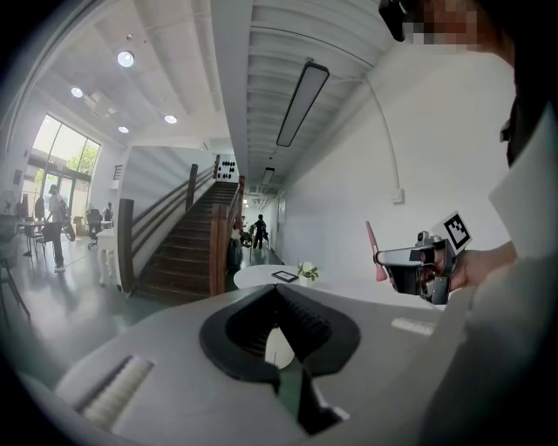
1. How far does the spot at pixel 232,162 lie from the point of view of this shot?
7.36 m.
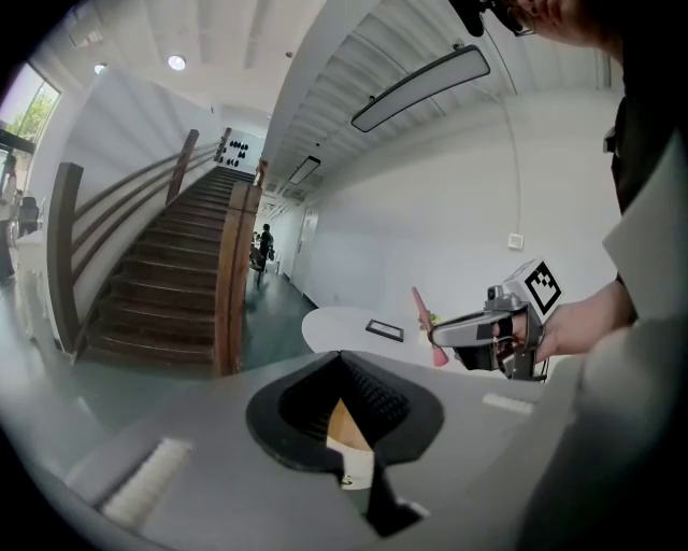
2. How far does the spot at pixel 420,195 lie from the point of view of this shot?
1.32 m.
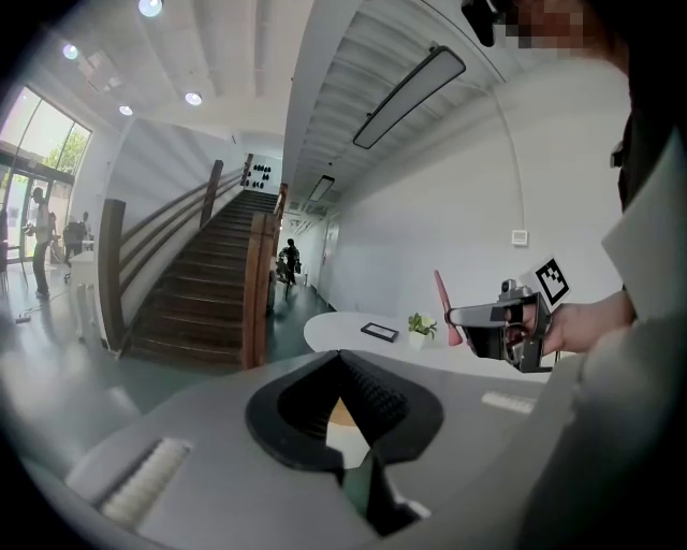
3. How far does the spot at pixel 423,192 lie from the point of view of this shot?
1.38 m.
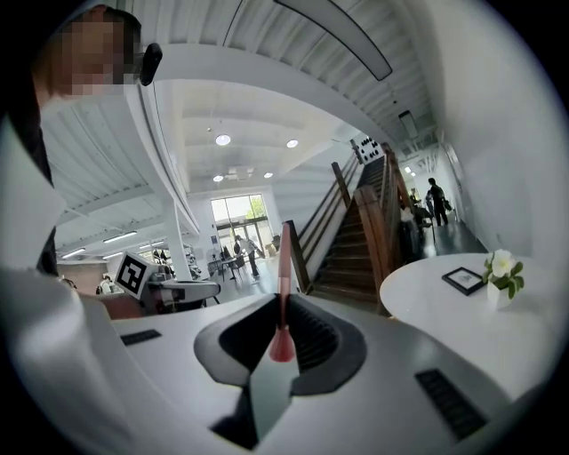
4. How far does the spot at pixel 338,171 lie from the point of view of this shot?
3.42 m.
